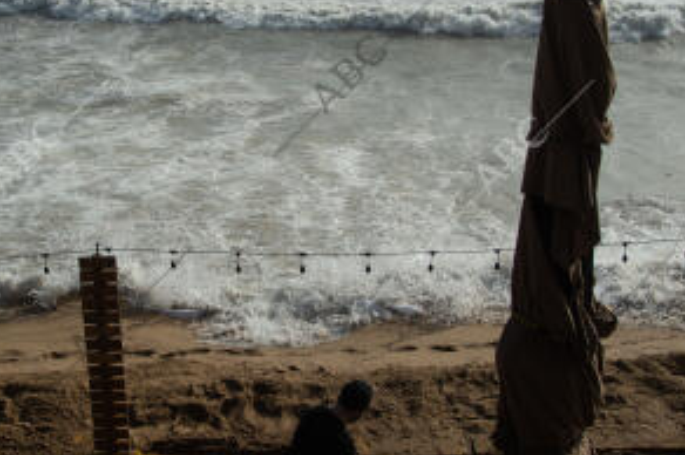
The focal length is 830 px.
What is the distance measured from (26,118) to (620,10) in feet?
52.1

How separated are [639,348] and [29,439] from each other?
20.7 feet

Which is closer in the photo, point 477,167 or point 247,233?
point 247,233

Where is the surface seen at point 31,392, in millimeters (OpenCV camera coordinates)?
(-2940, 1573, 7588)

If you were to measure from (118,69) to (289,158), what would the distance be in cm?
687

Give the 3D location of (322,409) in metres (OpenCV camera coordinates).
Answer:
(-0.13, 1.06, 4.90)

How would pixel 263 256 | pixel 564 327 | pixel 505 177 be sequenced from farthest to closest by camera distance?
pixel 505 177 → pixel 263 256 → pixel 564 327

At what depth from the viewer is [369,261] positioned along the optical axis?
10652 mm

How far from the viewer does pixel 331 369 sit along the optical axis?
853 centimetres

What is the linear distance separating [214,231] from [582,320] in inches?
297

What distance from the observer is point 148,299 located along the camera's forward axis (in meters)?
9.83

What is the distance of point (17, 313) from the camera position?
950 cm

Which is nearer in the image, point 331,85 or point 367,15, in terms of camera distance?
point 331,85

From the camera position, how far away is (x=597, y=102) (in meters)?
3.89

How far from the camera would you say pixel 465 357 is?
29.3 feet

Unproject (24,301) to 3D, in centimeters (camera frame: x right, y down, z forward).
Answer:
(-385, 90, 969)

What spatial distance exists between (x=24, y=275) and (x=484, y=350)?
218 inches

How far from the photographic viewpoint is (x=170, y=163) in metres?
13.3

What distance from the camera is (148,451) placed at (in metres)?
7.01

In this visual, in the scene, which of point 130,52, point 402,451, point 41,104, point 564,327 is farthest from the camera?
point 130,52

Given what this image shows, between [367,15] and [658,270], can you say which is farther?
[367,15]

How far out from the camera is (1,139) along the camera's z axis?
14.0 m

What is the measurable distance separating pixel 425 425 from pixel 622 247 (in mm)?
5022
